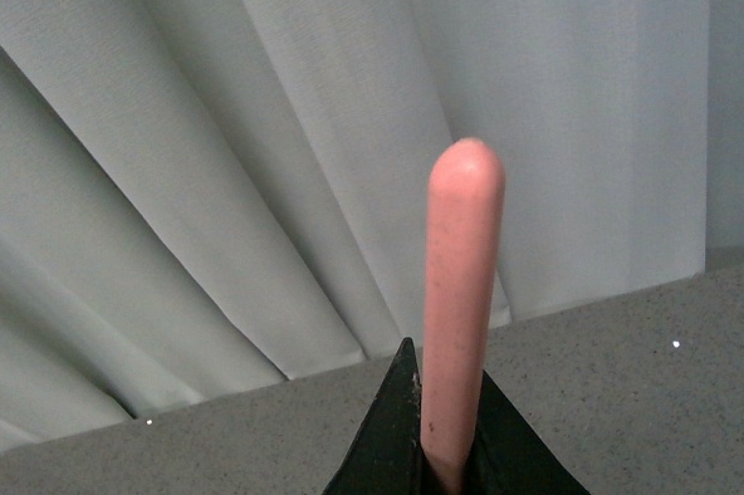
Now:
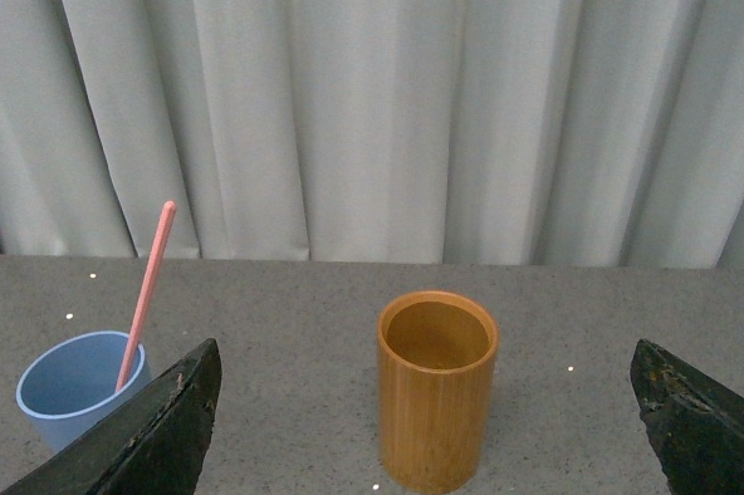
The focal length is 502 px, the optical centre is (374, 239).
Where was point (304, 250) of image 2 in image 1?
[504, 311]
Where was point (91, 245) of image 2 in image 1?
[227, 384]
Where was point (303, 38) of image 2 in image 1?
[441, 24]
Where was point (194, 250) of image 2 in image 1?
[356, 353]
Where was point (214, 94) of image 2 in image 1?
[338, 172]
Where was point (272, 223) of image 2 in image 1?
hidden
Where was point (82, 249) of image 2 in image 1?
[219, 390]
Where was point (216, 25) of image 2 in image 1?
[314, 69]
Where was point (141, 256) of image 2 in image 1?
[293, 379]
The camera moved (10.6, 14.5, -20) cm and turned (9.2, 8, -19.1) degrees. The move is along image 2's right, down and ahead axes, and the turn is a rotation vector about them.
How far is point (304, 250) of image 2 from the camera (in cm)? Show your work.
Same point in image 1: (504, 311)
Lens distortion: small
Without the rotation = (504, 311) rotated by (-9.2, -8, 19.1) degrees = (392, 420)
Parallax in y = 420 - 250 = 170 px
Pixels from centre = 420 - 239 = 181 px
Depth = (focal length * move down - pixels from centre * move ahead) / parallax = (502 * 14.5 - 181 * (-20)) / 170 = (7279 - (-3620)) / 170 = 10899 / 170 = 64.1 cm
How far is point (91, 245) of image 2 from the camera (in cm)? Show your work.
Same point in image 1: (227, 384)
Lens distortion: small
Without the rotation = (227, 384) rotated by (-9.2, -8, 19.1) degrees = (78, 410)
Parallax in y = 410 - 245 = 165 px
Pixels from centre = 410 - 239 = 171 px
Depth = (focal length * move down - pixels from centre * move ahead) / parallax = (502 * 14.5 - 171 * (-20)) / 165 = (7279 - (-3420)) / 165 = 10699 / 165 = 64.8 cm
